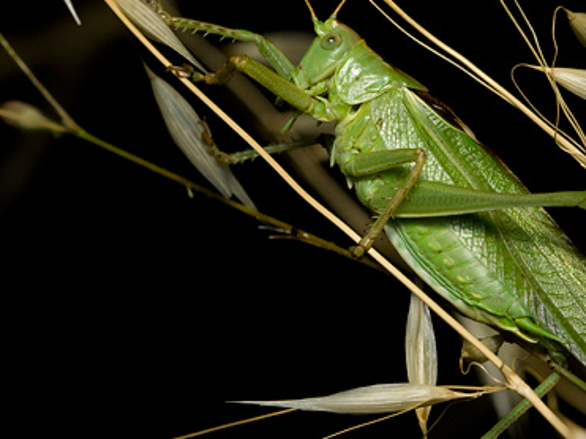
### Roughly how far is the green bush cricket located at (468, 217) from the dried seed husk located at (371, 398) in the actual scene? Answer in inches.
1.0 inches.

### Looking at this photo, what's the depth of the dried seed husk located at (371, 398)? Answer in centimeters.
6.4 centimeters.

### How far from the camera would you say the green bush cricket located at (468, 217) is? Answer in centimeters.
8.4 centimeters.

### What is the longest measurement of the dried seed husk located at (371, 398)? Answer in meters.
0.017 meters.

